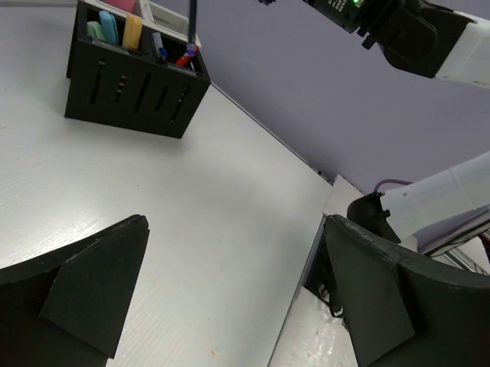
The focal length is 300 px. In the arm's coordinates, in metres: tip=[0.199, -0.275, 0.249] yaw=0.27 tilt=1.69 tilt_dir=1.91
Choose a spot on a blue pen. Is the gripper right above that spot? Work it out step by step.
Blue pen: pixel (108, 21)
Spot straight below the gripper: (122, 359)
Error right in the image ≈ -0.163 m
Error up in the image ≈ 0.368 m
Image right, in the arm's axes = (cos(yaw), sin(yaw)) = (cos(0.27), sin(0.27)) = (0.964, 0.267)
Image up, in the arm's axes = (-sin(yaw), cos(yaw)) = (-0.267, 0.964)
Move = error right × image right + error up × image up = -0.163 × (0.964, 0.267) + 0.368 × (-0.267, 0.964) = (-0.255, 0.311) m
New position = tip + move = (0.199, -0.275) + (-0.255, 0.311) = (-0.056, 0.036) m
Distance to move = √((-0.255)² + 0.311²) = 0.402 m
Lined up (within 0.02 m)? 0.402 ≥ 0.02, so no
